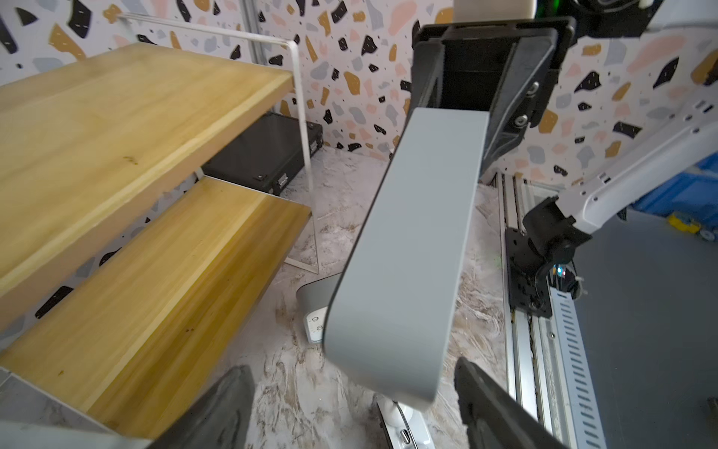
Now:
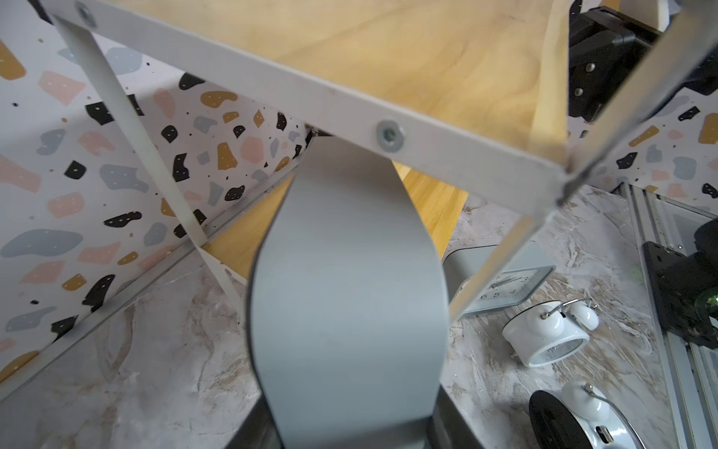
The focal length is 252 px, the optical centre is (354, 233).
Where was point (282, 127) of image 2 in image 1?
hidden
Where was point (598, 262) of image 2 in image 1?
[465, 256]
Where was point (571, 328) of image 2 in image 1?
hidden
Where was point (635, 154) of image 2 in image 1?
hidden
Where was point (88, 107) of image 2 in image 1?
out of view
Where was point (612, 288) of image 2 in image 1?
[473, 279]
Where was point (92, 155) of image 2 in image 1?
out of view
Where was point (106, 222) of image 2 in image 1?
out of view
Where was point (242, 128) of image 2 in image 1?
hidden
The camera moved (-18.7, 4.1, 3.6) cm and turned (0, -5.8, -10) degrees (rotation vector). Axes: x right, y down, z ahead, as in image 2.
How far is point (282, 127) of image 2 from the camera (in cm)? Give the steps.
Same point in image 1: hidden, so can't triangulate
Depth by eye ≈ 54.2 cm
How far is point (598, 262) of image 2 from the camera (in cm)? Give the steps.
Same point in image 1: (465, 256)
Lens distortion: small
Without the rotation = (465, 256) rotated by (0, 5.8, 10) degrees = (491, 279)
Shift in x = 491 - 598 = -107 px
Pixels from centre = 491 - 354 = 137 px
Depth = (focal length · move right - pixels from centre · move ahead) / shift = (252 · (-18.7) - 137 · 3.6) / (-107) = (-4712.4 - 493.2) / (-107) = -5205.6 / (-107) = 48.7 cm
